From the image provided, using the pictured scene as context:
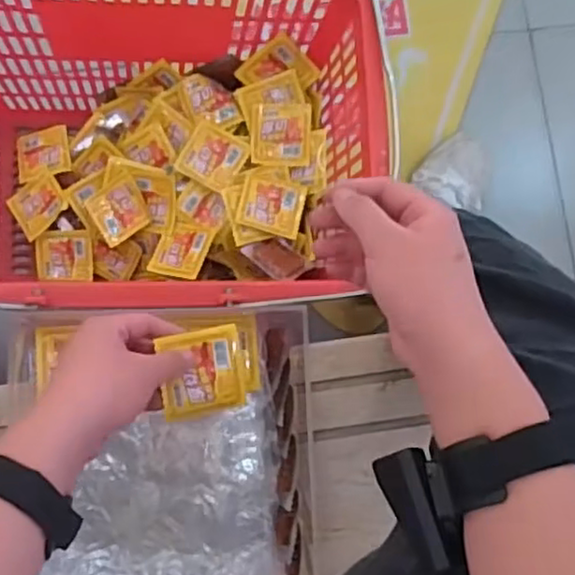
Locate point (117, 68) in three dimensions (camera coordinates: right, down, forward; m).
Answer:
(-0.198, -0.254, 0.762)

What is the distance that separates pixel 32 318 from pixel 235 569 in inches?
11.34

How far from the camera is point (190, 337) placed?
515mm

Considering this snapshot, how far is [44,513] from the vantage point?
377 mm

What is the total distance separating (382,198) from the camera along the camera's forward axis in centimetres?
43.2

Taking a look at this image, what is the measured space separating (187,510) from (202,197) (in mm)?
350

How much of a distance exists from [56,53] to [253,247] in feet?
1.018

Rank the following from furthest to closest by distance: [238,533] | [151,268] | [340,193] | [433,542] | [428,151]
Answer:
1. [428,151]
2. [151,268]
3. [238,533]
4. [340,193]
5. [433,542]

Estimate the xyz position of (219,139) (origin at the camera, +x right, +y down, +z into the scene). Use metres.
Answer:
(-0.079, -0.172, 0.766)

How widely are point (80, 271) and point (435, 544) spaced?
0.577 m

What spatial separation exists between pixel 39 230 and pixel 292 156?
320 millimetres

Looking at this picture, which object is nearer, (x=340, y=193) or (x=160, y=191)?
(x=340, y=193)

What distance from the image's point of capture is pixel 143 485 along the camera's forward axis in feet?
1.948

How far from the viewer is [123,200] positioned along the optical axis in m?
0.778

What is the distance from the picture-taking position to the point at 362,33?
65.0cm

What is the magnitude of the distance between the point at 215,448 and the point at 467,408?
297 millimetres

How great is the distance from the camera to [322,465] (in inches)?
27.69

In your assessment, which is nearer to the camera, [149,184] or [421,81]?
[149,184]

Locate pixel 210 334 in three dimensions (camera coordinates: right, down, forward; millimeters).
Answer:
(-62, 38, 523)

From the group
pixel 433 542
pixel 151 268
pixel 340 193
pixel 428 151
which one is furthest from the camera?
pixel 428 151

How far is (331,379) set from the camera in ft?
2.331

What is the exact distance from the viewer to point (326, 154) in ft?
2.475

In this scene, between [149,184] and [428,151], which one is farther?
[428,151]
